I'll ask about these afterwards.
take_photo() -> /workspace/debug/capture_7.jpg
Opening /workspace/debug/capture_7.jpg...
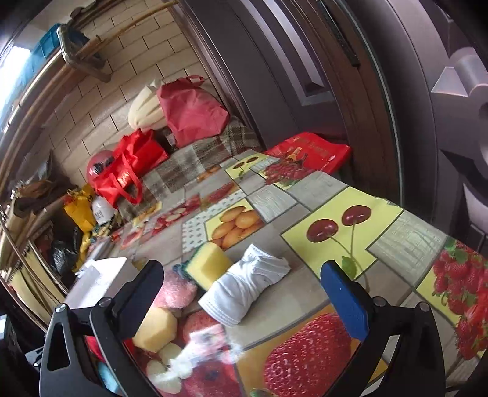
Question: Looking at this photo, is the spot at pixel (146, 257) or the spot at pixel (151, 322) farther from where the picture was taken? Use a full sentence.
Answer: Depth comparison of the spot at pixel (146, 257) and the spot at pixel (151, 322): the farther is the spot at pixel (146, 257).

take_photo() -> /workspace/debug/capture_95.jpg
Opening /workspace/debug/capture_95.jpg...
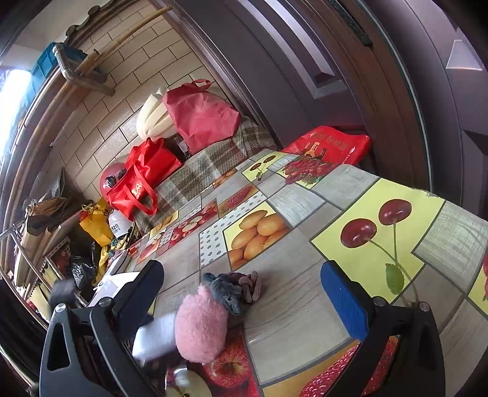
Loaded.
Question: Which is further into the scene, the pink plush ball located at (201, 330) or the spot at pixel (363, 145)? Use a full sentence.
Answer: As for the pink plush ball located at (201, 330) and the spot at pixel (363, 145), the farther away is the spot at pixel (363, 145).

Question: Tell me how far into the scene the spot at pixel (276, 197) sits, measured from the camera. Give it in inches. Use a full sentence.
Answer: The camera is separated from the spot at pixel (276, 197) by 13.2in.

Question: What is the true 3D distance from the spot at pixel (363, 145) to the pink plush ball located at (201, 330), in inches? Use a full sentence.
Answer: The 3D distance between the spot at pixel (363, 145) and the pink plush ball located at (201, 330) comes to 23.3in.

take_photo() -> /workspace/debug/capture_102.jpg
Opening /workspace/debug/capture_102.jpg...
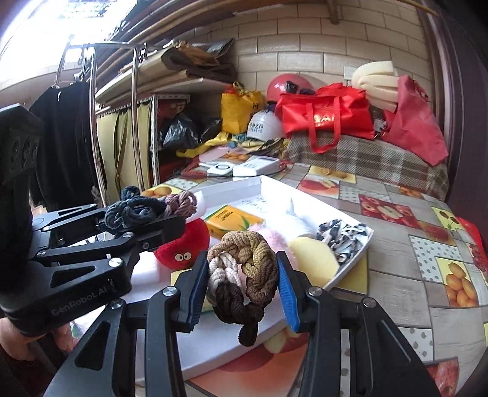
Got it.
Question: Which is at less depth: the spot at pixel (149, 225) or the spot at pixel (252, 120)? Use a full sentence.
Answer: Of the spot at pixel (149, 225) and the spot at pixel (252, 120), nearest the camera position is the spot at pixel (149, 225).

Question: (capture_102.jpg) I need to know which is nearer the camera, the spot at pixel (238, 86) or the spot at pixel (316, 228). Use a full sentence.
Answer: Between the spot at pixel (238, 86) and the spot at pixel (316, 228), the one that comes first in depth is the spot at pixel (316, 228).

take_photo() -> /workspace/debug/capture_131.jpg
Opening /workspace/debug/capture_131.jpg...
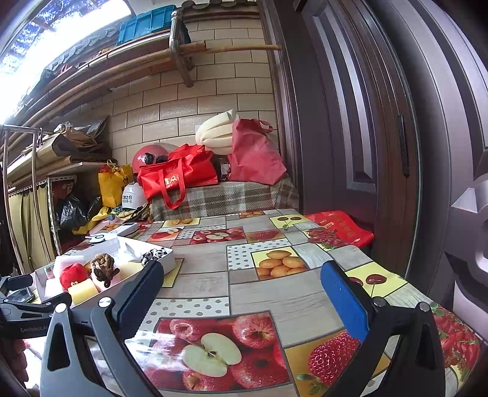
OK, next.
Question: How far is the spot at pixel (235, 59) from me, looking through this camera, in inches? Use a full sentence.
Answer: The estimated depth of the spot at pixel (235, 59) from the camera is 42.8in.

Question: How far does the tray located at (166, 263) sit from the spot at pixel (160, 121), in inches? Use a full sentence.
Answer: The segment joining the spot at pixel (160, 121) and the tray located at (166, 263) has a length of 44.8in.

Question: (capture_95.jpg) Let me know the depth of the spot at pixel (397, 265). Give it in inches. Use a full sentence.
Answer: The z-distance from the camera to the spot at pixel (397, 265) is 4.2in.

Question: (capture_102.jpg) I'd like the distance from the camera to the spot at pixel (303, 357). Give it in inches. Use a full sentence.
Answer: The spot at pixel (303, 357) is at a depth of 4.6in.

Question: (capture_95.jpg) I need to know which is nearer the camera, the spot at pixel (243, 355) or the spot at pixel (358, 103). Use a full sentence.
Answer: When the spot at pixel (243, 355) and the spot at pixel (358, 103) are compared by distance to the camera, the closer is the spot at pixel (243, 355).

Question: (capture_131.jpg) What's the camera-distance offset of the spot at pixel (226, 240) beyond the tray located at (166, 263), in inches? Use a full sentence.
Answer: How much farther the spot at pixel (226, 240) is than the tray located at (166, 263) from the camera: 6.8in.

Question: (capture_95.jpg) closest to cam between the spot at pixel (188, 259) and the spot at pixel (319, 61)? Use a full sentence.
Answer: Weighing the spot at pixel (188, 259) against the spot at pixel (319, 61) for camera distance, the nearer is the spot at pixel (188, 259).

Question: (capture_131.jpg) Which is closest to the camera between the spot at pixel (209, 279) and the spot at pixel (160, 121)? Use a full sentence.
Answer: The spot at pixel (209, 279) and the spot at pixel (160, 121) differ in depth, and the closer of them is the spot at pixel (209, 279).

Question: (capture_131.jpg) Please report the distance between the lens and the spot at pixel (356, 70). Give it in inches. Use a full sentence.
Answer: The range from the camera to the spot at pixel (356, 70) is 20.2in.

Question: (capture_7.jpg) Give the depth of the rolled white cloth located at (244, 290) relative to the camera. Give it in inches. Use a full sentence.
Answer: Seen from the camera, the rolled white cloth located at (244, 290) lies at a depth of 6.3in.

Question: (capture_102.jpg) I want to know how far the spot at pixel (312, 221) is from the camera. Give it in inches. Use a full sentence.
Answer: In camera coordinates, the spot at pixel (312, 221) has a depth of 11.4in.

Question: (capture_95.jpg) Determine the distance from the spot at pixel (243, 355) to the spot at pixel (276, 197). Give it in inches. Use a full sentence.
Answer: From the spot at pixel (243, 355) to the spot at pixel (276, 197) it is 10.3in.

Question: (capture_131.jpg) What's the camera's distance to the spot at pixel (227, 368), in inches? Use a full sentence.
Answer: The camera's distance to the spot at pixel (227, 368) comes out to 5.8in.

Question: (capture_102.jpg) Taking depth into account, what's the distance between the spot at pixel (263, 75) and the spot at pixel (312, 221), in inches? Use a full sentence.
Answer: Measured in 3D, the distance from the spot at pixel (263, 75) to the spot at pixel (312, 221) is 42.4in.

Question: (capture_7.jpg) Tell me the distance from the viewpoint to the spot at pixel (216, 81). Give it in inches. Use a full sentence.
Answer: The z-distance from the camera to the spot at pixel (216, 81) is 32.0in.

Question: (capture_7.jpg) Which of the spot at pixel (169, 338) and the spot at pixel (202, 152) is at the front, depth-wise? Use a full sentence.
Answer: Depth-wise, of the spot at pixel (169, 338) and the spot at pixel (202, 152), the nearer is the spot at pixel (169, 338).

